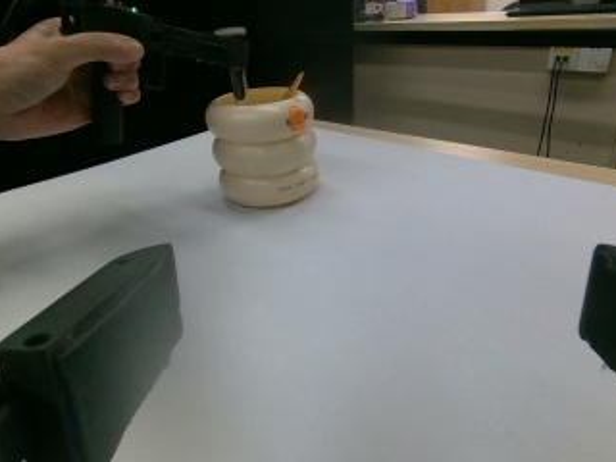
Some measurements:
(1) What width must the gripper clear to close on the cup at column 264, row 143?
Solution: 3.8 inches
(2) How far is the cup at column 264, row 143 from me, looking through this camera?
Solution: 14.9 inches
